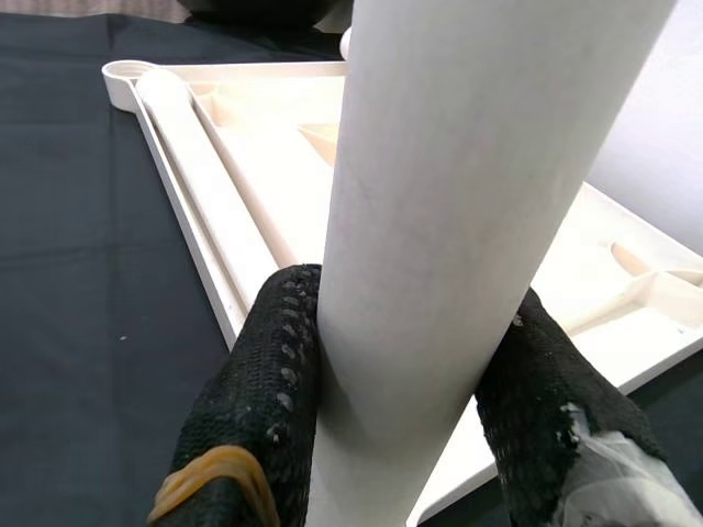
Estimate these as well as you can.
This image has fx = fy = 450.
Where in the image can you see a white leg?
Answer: (461, 220)
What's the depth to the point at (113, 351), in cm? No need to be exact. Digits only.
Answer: 26
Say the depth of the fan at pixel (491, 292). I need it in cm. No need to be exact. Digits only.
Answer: fan not found
